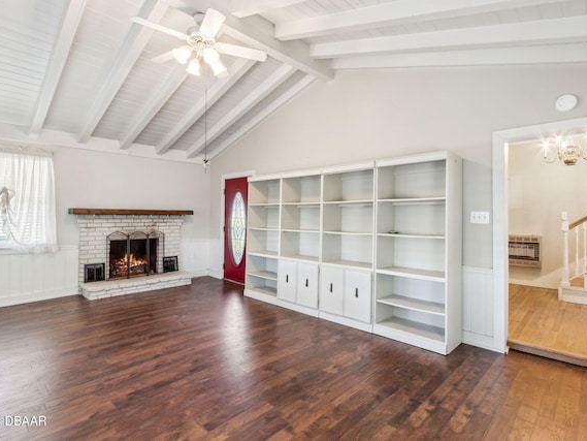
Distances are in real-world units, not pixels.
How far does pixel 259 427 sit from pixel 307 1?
3605mm

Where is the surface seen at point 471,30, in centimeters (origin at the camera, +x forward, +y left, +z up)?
(303, -168, 179)

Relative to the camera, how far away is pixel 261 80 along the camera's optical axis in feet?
15.7

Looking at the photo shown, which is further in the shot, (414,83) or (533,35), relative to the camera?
(414,83)

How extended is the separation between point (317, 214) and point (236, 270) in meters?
2.35

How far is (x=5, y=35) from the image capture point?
10.7 feet

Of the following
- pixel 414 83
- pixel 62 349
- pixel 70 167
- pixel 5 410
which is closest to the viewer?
pixel 5 410

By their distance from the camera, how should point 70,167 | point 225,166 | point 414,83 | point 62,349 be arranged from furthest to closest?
point 225,166
point 70,167
point 414,83
point 62,349

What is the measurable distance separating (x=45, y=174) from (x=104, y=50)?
2.48 m

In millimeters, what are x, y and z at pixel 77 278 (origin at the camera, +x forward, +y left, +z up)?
(5416, 3635, -974)

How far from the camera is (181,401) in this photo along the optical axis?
233cm

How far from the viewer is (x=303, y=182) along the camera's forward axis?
16.7 feet

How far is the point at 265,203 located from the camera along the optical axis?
523 centimetres

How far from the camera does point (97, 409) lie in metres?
2.21

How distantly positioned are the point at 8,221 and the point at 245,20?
4.42 metres

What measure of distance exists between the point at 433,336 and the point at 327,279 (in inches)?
54.6

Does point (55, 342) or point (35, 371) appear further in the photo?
point (55, 342)

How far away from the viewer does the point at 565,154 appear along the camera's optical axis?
4.77m

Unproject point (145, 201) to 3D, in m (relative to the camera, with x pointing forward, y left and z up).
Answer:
(6.23, 2.86, 0.36)

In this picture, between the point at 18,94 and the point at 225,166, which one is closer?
the point at 18,94

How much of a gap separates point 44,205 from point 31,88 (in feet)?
5.81

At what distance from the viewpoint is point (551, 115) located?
298 cm

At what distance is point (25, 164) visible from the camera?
15.8ft
